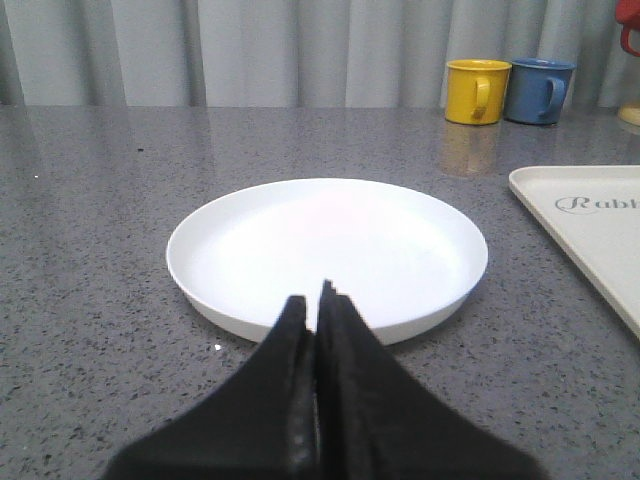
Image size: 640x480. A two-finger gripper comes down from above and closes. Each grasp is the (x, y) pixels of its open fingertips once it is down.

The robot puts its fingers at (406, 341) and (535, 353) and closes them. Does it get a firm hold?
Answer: No

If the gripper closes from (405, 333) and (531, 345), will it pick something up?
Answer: No

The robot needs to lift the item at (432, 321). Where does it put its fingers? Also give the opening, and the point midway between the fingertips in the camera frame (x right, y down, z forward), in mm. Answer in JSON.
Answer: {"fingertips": [[391, 256], [499, 263]], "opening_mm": 63, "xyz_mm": [74, 25, 294]}

